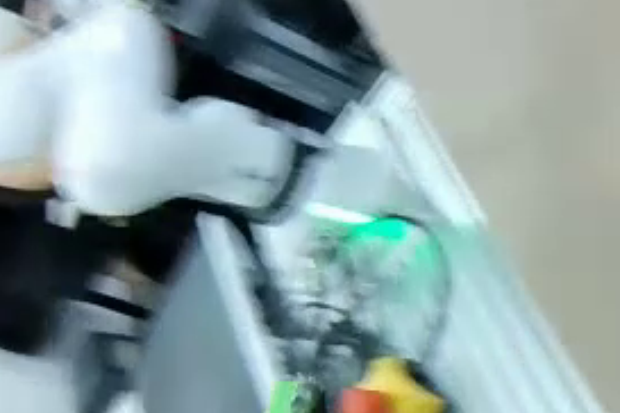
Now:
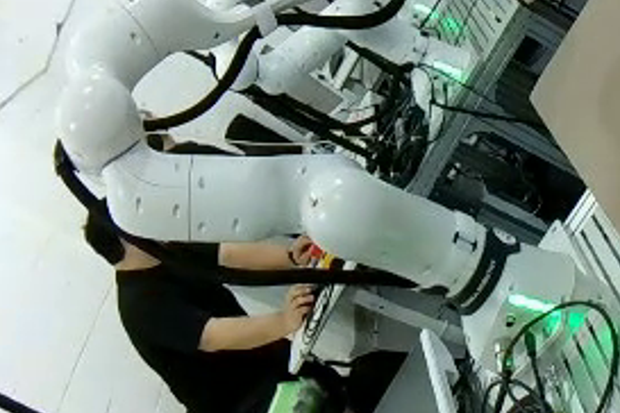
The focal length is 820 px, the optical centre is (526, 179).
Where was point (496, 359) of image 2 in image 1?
[308, 277]
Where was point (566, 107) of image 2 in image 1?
out of view
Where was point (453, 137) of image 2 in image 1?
out of view
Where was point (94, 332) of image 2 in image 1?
out of view
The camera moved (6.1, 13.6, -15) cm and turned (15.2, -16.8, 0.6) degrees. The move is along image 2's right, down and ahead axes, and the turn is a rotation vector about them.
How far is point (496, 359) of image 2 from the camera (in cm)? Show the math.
Same point in image 1: (308, 277)
Lens distortion: too large to triangulate
Depth ≈ 111.1 cm
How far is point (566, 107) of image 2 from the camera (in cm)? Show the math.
Same point in image 1: out of view, so can't triangulate
Depth ≈ 109.3 cm
